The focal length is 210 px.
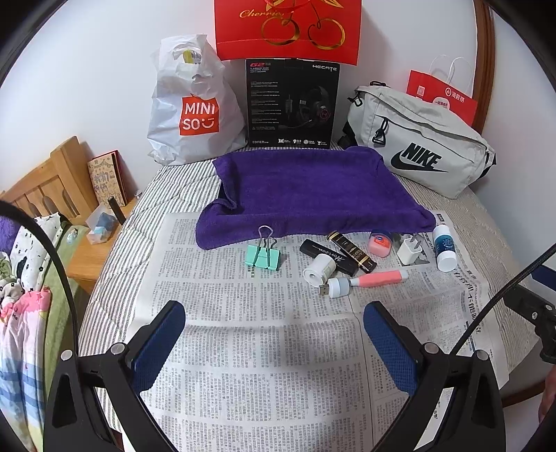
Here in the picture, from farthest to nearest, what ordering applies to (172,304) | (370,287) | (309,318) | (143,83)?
1. (143,83)
2. (370,287)
3. (309,318)
4. (172,304)

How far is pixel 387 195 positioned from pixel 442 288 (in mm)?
210

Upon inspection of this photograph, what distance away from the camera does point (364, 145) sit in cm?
46.1

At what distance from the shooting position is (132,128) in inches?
20.19

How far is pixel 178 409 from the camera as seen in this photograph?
5.92 inches

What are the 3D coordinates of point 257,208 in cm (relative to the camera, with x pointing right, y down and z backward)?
(-2.9, -5.4, -34.4)

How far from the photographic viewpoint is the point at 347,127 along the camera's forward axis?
52.6 centimetres

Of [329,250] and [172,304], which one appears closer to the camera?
[172,304]

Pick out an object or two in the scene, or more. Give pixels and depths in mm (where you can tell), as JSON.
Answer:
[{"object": "purple towel", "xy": [309, 191], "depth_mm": 374}, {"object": "white plastic bag", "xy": [189, 104], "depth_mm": 348}, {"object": "grey waist bag", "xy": [422, 138], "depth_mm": 354}, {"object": "newspaper", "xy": [243, 333], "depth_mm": 208}, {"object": "black headset box", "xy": [293, 104], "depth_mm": 421}, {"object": "red gift bag", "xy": [288, 31]}]

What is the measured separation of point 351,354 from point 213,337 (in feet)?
0.481

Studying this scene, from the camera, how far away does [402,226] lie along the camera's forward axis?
0.304 metres

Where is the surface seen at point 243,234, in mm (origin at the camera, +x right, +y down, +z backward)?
(-44, -9, -296)

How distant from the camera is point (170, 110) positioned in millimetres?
359

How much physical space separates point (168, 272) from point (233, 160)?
0.263 meters

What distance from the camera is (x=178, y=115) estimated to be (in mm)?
366

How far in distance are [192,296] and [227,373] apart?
0.104 m

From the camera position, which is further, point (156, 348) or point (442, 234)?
point (442, 234)

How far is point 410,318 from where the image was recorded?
0.700 feet
